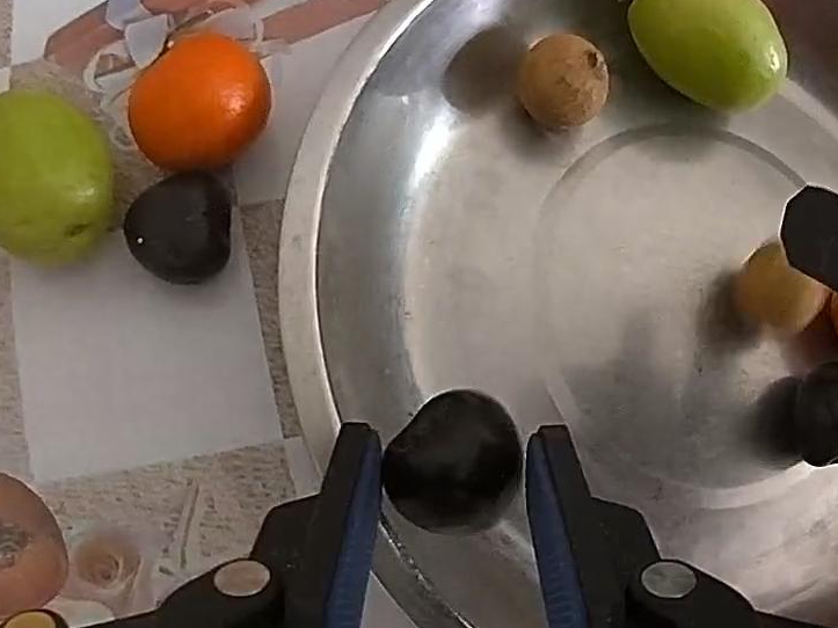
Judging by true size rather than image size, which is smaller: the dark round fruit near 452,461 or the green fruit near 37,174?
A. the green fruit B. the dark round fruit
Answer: B. the dark round fruit
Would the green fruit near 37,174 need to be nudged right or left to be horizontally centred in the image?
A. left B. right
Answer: B. right
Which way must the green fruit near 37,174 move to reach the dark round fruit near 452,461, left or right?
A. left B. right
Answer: B. right
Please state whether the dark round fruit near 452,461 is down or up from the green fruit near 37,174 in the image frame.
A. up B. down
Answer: B. down
